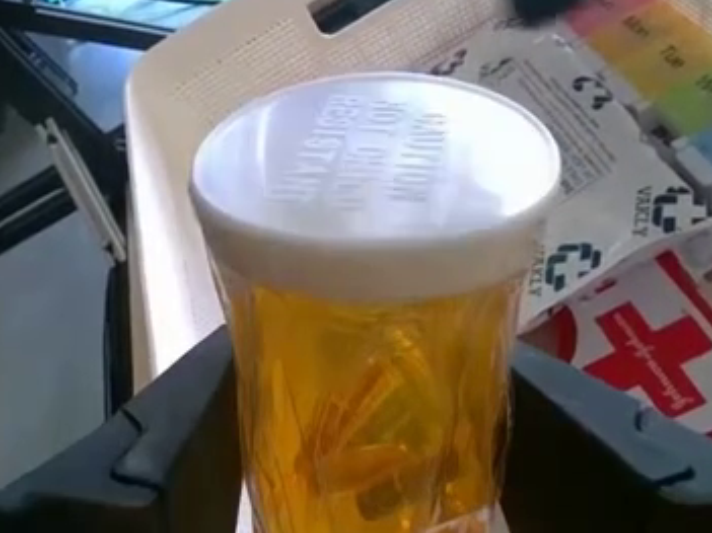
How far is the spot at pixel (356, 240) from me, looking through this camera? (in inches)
It's roughly 2.6 inches from the lens.

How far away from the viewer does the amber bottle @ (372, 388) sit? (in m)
I'd say 0.075 meters.

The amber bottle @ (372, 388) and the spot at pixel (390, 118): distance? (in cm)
roughly 3.6 centimeters

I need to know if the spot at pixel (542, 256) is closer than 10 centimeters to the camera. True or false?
false

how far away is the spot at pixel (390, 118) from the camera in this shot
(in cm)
The spot at pixel (390, 118) sits about 8.7 centimeters away.

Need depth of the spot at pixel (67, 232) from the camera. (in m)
2.136 meters from the camera.

